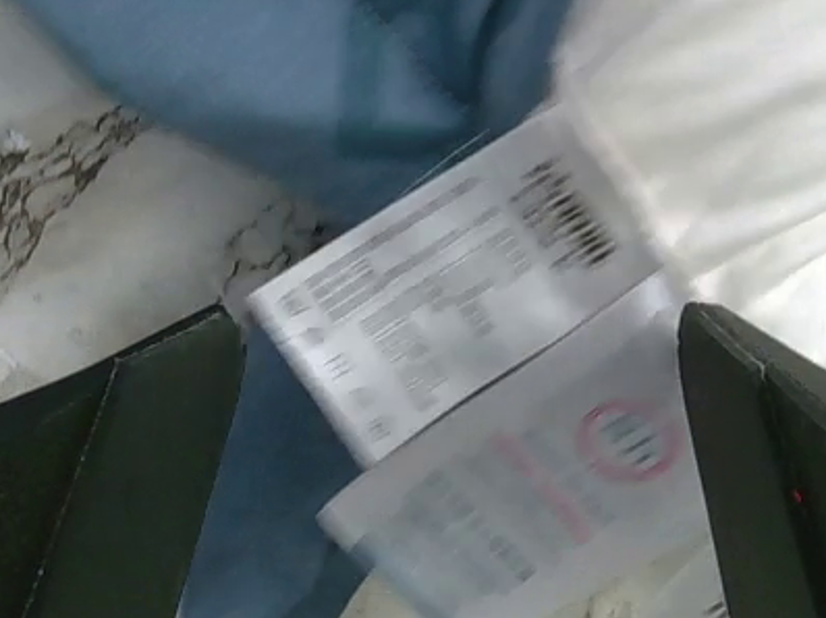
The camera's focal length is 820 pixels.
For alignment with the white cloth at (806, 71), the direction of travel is right.
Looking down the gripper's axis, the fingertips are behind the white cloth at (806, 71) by 0.026 metres.
